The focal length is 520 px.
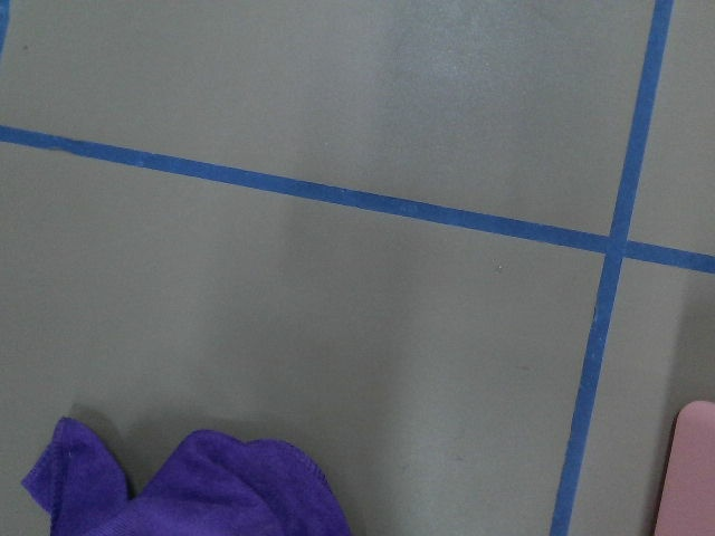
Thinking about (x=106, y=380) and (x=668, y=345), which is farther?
(x=106, y=380)

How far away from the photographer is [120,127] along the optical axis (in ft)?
1.059

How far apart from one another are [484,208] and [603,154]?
0.243 feet

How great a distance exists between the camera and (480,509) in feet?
0.982

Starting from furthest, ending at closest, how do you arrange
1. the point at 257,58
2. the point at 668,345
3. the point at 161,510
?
the point at 257,58 → the point at 668,345 → the point at 161,510

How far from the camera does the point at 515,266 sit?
0.984 feet

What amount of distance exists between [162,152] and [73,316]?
11.7cm

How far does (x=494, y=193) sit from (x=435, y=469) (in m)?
0.165

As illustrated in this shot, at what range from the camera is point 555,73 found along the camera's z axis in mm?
300

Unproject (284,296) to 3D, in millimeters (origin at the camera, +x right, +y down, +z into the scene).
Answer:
(-45, 18, 312)

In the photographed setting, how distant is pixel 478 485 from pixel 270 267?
0.177m

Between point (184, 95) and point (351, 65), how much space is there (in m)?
0.105

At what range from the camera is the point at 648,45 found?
296mm

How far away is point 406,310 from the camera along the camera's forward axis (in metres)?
0.305

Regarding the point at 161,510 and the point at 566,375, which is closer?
the point at 161,510

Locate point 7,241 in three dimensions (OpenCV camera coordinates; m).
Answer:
(-0.224, -0.016, 0.328)

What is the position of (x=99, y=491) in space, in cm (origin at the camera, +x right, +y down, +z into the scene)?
(-15.2, 13.3, 30.3)

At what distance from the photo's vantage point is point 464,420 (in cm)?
30.1

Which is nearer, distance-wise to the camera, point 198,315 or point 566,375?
point 566,375

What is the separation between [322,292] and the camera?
0.310 meters

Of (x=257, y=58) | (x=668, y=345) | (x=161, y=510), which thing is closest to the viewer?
(x=161, y=510)

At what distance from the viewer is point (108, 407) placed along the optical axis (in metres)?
0.321

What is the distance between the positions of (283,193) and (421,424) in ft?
0.527
